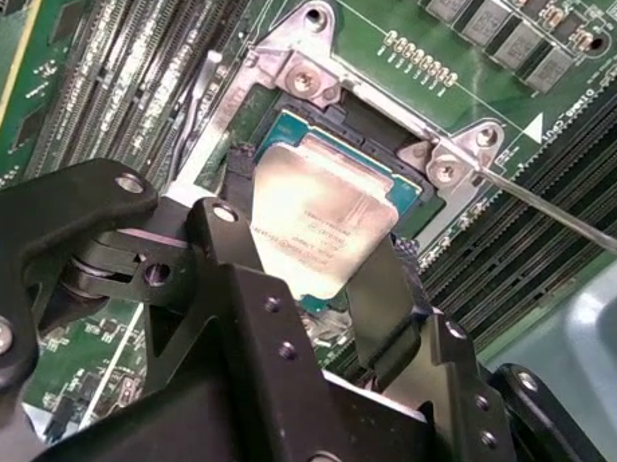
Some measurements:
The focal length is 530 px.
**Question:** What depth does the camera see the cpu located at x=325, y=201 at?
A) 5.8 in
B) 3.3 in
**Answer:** A)

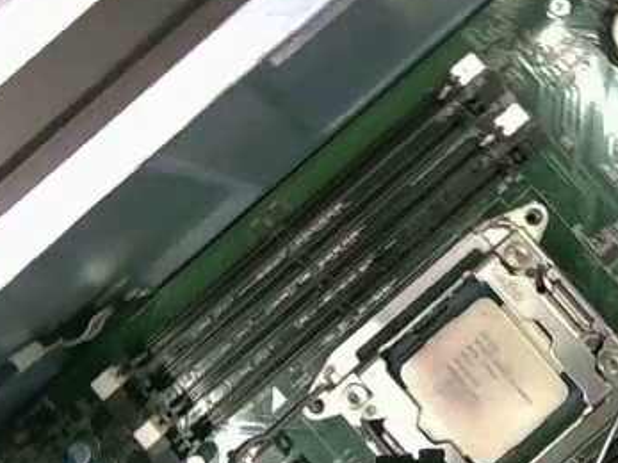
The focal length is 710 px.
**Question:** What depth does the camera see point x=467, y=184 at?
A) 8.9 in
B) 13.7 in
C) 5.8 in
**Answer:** A)

